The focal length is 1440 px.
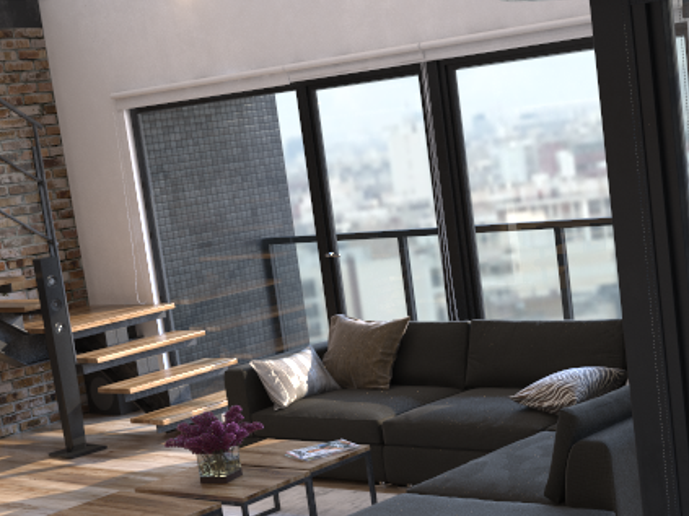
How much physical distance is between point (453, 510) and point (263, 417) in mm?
2554

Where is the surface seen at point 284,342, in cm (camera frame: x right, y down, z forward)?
(-38, 54, 918)

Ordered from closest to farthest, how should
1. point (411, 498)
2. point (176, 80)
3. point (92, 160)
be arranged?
point (411, 498) < point (176, 80) < point (92, 160)

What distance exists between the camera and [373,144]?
8.44 meters

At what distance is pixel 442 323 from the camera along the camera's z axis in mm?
7616

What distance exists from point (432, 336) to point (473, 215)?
0.80m

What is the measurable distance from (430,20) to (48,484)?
10.9 ft

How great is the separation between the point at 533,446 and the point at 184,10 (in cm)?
445

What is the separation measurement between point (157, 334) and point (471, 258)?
2.75m

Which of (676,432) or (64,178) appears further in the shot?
(64,178)

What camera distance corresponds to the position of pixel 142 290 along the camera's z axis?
9.93 m

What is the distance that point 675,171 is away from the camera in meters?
3.03

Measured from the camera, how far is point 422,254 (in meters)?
8.32

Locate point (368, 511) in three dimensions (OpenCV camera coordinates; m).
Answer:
(0.09, 0.93, 5.23)

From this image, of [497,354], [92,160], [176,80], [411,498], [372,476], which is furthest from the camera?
[92,160]

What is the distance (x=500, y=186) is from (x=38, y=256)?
2.90 m

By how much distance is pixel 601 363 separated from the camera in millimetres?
6848

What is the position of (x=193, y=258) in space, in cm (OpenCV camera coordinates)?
(-99, 1, 963)

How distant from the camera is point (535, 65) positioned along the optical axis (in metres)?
7.60

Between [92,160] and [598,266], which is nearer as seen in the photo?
[598,266]

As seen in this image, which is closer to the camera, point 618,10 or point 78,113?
point 618,10

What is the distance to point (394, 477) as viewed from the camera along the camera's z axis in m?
6.93

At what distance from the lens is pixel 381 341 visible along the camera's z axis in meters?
7.67
